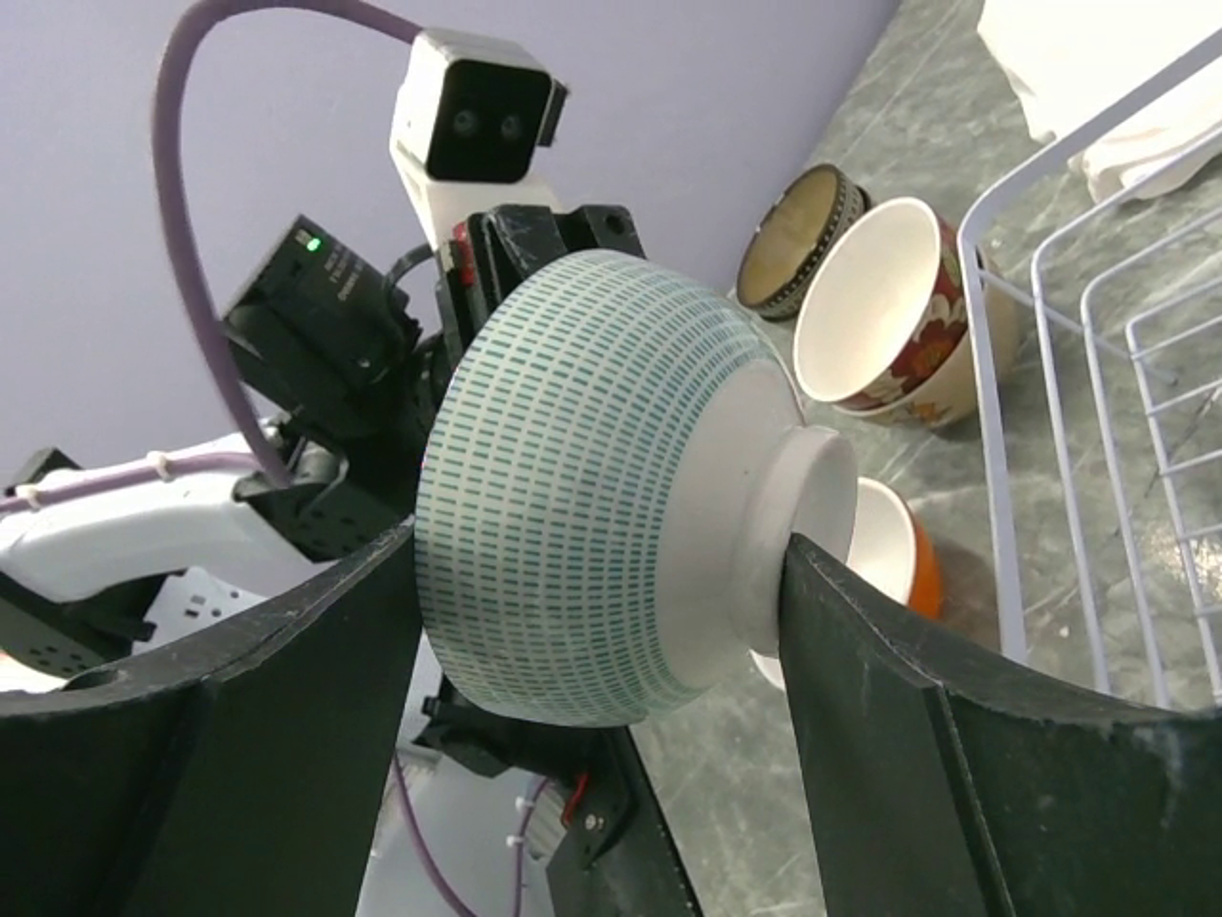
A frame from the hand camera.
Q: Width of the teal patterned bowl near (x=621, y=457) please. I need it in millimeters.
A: 74 mm
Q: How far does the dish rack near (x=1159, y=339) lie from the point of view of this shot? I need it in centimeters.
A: 34.8 cm
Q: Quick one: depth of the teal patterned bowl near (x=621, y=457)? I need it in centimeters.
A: 13.1 cm
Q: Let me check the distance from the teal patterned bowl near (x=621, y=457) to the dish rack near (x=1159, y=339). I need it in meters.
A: 0.337 m
